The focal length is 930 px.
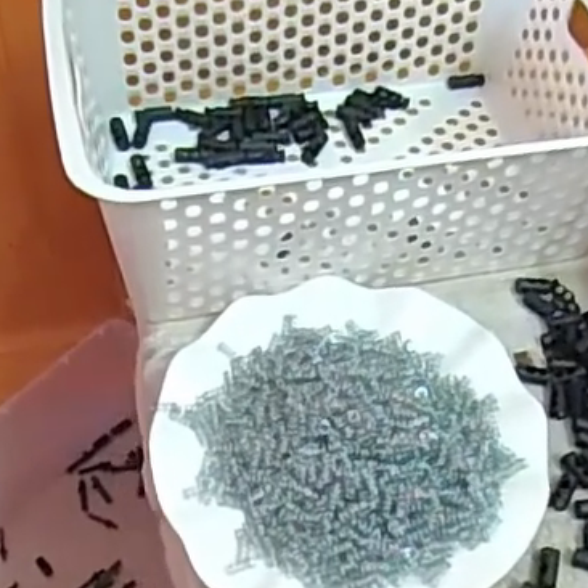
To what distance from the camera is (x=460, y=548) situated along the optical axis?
41.3 centimetres

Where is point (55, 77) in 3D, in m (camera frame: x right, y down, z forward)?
(-0.115, -0.104, 0.456)

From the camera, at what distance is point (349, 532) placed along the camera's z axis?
0.403 metres

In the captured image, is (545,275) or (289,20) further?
(289,20)

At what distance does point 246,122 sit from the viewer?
23.50 inches

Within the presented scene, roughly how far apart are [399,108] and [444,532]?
0.315 meters

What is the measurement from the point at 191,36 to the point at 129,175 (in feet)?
0.313

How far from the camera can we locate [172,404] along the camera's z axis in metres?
0.452

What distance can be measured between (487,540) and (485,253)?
0.570ft

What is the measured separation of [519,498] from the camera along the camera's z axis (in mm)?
427

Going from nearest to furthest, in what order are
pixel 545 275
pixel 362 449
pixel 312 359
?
1. pixel 362 449
2. pixel 312 359
3. pixel 545 275

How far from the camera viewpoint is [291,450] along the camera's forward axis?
16.57 inches

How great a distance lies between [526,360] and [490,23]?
0.794ft

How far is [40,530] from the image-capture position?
937mm

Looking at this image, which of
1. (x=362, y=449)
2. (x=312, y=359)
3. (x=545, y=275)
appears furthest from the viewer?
(x=545, y=275)

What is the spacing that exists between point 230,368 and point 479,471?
13.3 centimetres

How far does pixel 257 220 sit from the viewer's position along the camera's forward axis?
1.472ft

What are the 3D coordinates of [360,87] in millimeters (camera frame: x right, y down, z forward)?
(45, -138, 627)

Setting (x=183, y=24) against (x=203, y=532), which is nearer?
(x=203, y=532)

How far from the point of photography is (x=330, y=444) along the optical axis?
41.5 centimetres

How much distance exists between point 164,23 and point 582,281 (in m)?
0.292

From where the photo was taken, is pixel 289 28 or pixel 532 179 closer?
pixel 532 179

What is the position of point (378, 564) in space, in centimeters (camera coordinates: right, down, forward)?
(3.7, 11.7, 40.1)
